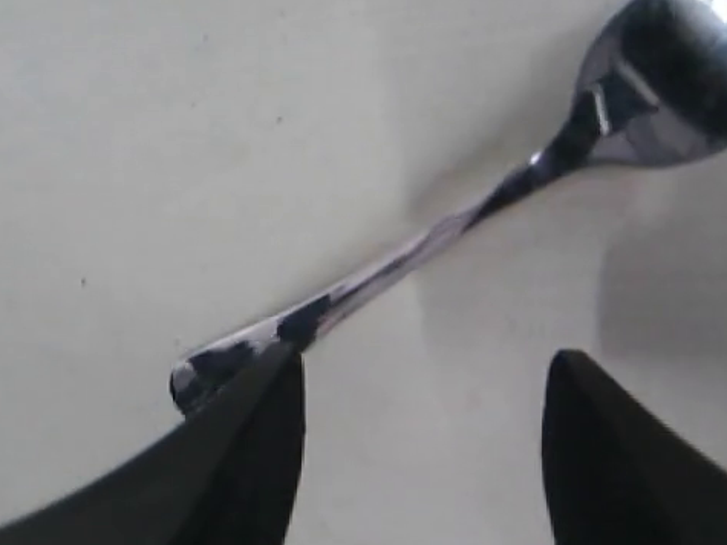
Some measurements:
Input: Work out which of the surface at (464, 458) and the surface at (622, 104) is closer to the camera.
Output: the surface at (622, 104)
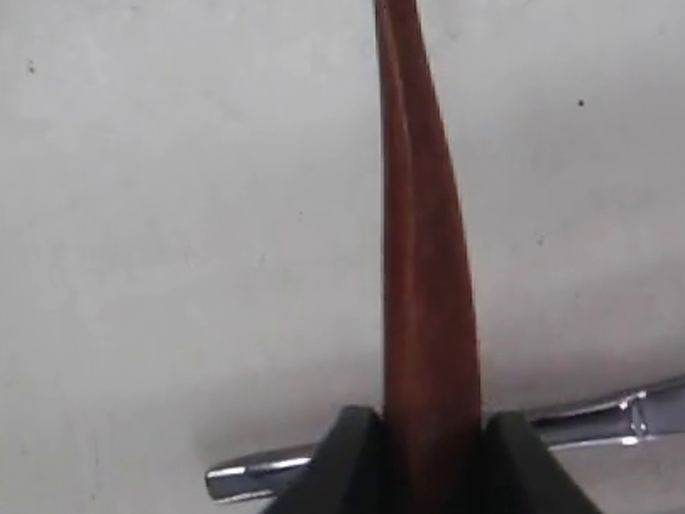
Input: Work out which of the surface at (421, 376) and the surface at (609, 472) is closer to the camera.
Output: the surface at (421, 376)
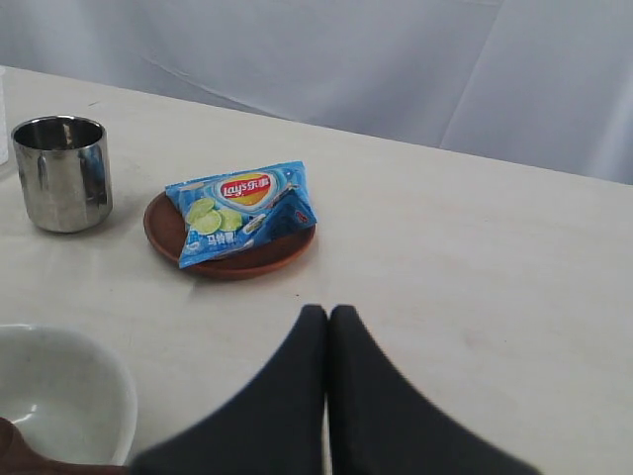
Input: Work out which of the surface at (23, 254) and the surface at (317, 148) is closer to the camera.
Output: the surface at (23, 254)
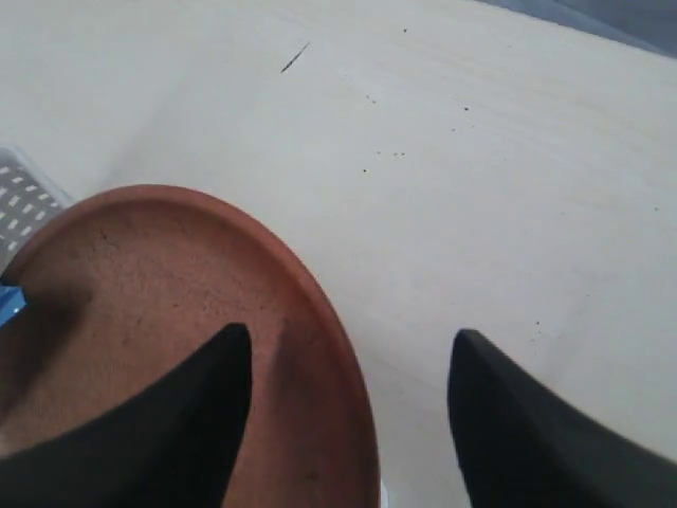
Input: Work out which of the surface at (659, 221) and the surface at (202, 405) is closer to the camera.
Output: the surface at (202, 405)
